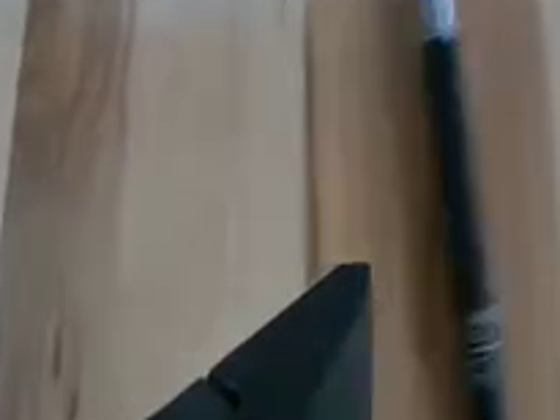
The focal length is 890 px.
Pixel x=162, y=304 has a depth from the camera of 136 millimeters.
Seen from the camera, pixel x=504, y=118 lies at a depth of 150 millimeters.
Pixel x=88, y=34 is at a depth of 146 millimeters.
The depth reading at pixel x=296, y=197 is 142 millimeters.
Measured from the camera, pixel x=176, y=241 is 138 millimeters away.
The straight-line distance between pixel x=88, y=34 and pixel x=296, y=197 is 42 millimeters.
